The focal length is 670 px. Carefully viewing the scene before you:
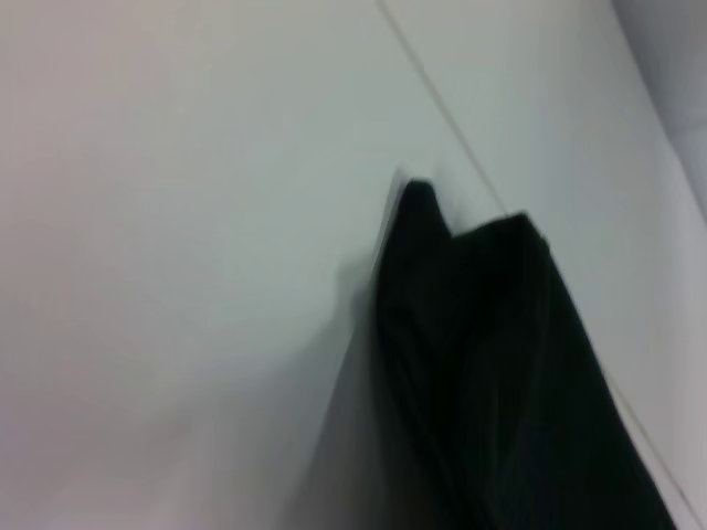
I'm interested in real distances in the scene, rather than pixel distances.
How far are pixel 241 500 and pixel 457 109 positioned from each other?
0.270 metres

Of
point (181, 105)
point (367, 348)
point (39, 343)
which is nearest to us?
point (39, 343)

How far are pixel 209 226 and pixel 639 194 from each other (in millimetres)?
620

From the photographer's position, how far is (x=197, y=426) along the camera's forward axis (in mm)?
191

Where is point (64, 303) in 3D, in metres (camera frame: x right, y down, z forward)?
(-0.069, 0.009, 0.166)

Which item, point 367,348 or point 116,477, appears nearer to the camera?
point 116,477

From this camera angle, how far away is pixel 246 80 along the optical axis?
243 mm

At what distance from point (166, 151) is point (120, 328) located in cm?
5.8

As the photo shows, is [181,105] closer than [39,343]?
No

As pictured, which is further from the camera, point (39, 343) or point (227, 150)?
point (227, 150)

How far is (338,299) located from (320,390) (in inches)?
1.49

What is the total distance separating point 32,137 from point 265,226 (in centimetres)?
8.3

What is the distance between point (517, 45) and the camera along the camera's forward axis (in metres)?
0.507

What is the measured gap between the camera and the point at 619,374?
20.19 inches

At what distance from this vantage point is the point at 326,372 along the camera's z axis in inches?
9.57

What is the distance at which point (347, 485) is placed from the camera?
237 mm

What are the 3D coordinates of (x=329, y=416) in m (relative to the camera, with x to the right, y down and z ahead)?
(-0.006, 0.053, 0.238)

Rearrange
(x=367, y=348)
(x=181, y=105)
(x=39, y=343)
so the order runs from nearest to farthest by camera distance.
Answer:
1. (x=39, y=343)
2. (x=181, y=105)
3. (x=367, y=348)

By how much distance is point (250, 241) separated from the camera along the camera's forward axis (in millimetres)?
226

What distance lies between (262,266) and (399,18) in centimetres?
19.2

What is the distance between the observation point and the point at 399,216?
1.004 ft

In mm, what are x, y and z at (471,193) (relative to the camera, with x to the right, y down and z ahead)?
(71, -42, 380)

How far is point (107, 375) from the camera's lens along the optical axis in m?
0.171
